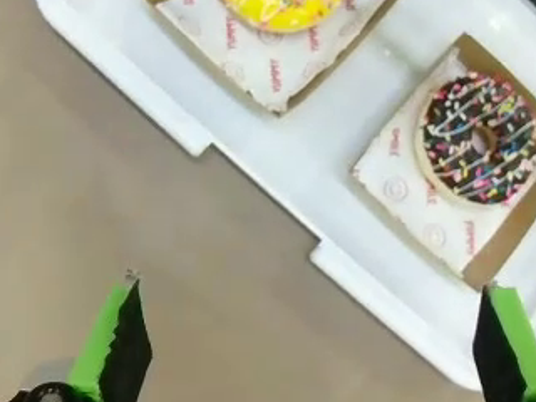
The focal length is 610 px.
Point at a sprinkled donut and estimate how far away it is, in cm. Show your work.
Position in the image: (474, 141)
Edge pixels: (476, 72), (476, 203)
Size in the image = 203 - 72 = 131 px
Real size: about 9.4 cm
Depth = focal length * real size / size in the image = 610 * 9.4 / 131 = 43.8 cm
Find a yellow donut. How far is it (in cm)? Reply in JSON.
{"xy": [273, 2], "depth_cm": 40.6}
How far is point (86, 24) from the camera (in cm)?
39.2
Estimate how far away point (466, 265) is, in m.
0.425
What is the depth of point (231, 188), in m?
0.415
